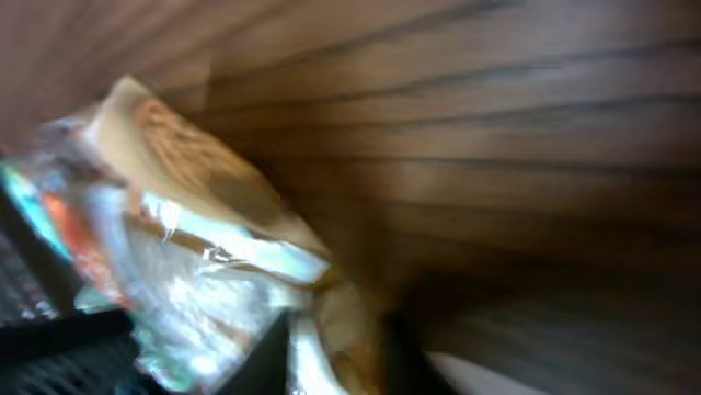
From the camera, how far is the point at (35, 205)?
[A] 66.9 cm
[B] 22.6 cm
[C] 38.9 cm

B

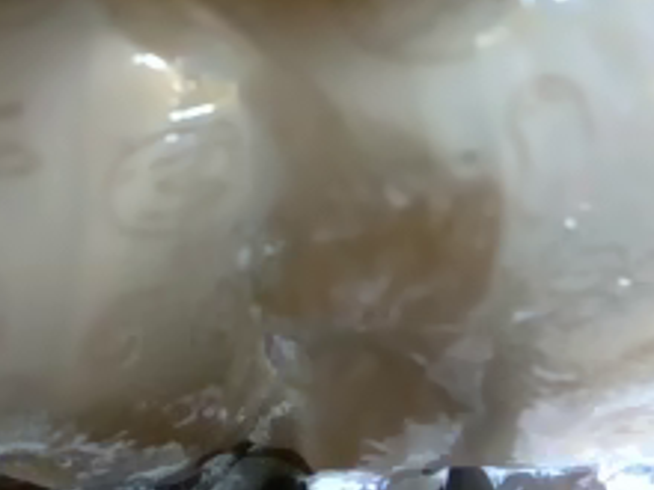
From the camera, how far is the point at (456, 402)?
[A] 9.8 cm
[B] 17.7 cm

A

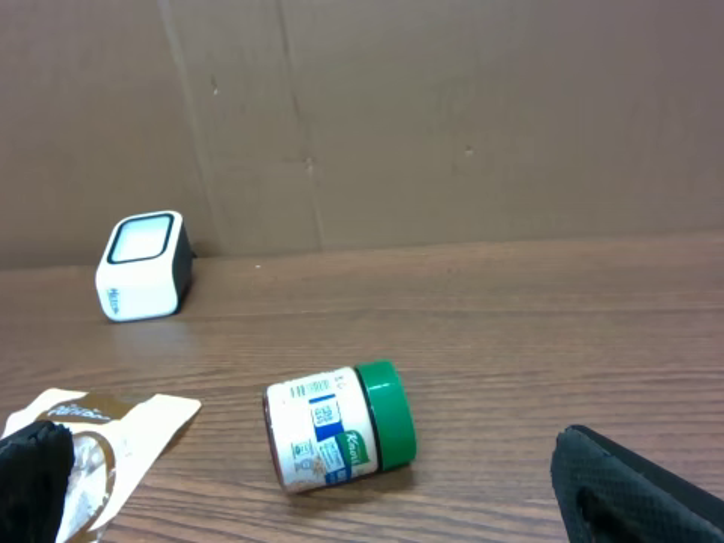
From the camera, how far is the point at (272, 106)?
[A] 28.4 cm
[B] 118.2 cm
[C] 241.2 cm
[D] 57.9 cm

D

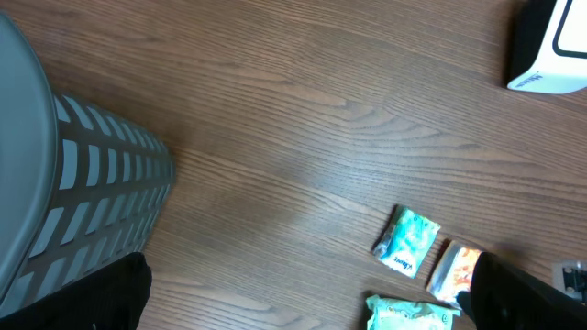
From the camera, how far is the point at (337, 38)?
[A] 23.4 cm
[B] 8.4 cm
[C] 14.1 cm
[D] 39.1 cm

D

